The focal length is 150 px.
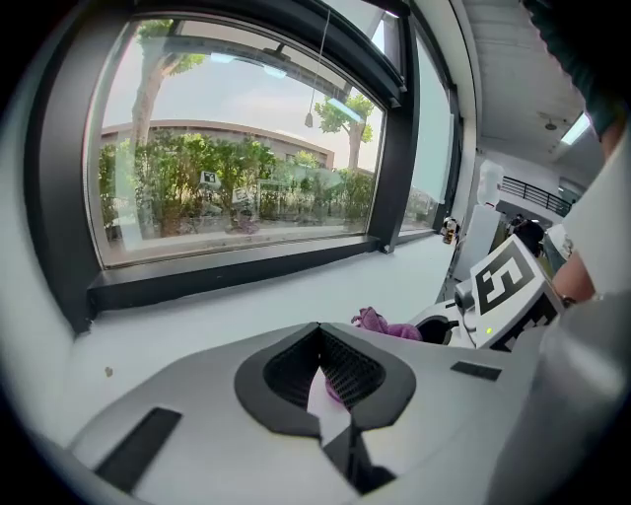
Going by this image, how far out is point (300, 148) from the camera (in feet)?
1.198

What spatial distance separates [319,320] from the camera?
24.6cm

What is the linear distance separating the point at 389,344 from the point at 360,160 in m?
0.601

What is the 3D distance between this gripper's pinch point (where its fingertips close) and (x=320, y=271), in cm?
28.5

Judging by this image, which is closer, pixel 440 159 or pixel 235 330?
pixel 235 330

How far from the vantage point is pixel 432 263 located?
0.591m

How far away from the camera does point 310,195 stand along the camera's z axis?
17.35 inches

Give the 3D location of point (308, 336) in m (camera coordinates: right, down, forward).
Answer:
(-0.006, 0.054, 0.085)

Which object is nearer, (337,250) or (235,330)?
(235,330)

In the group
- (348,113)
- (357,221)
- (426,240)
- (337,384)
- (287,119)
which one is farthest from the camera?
(426,240)

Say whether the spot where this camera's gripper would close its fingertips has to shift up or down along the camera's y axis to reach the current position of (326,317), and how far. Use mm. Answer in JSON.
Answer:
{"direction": "down", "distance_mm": 70}

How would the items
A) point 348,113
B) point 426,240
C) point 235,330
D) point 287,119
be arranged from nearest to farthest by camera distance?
point 235,330, point 287,119, point 348,113, point 426,240

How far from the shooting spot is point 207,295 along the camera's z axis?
24.1 centimetres

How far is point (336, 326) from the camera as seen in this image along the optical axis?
3.79 inches

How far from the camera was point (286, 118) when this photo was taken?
30.7cm

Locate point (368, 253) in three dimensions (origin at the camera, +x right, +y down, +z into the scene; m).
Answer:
(0.201, 0.017, 0.566)

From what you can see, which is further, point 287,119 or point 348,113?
point 348,113

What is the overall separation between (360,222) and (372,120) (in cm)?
43.2

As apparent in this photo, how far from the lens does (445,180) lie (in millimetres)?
1387

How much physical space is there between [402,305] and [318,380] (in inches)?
10.18

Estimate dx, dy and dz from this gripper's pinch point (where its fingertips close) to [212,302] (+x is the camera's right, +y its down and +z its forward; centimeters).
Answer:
(-19.8, 4.3, 12.0)

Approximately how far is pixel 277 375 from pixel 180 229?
1.185 ft

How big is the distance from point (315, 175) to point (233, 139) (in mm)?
244

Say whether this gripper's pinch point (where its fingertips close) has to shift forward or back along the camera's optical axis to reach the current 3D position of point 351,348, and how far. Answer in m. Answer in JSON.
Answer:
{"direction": "back", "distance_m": 0.039}

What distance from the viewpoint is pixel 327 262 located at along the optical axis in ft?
1.446

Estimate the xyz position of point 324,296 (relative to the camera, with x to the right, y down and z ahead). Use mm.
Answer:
(17, 100, 307)

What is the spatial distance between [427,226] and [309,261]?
1.638 m
